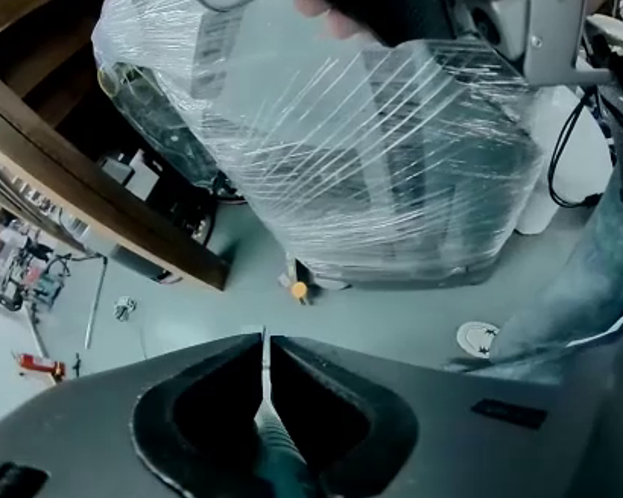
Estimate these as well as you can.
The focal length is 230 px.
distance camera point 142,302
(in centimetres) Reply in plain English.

In camera coordinates, point 142,302 has a depth of 131.5 centimetres.

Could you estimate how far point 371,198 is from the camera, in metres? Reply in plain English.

In this image, the depth of point 371,198 is roughly 0.418 metres.

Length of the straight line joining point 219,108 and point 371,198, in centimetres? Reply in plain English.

Measured in 3D, the distance from point 219,108 to point 371,198 is 29.7 centimetres.

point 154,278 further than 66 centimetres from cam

yes

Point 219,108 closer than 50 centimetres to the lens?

yes

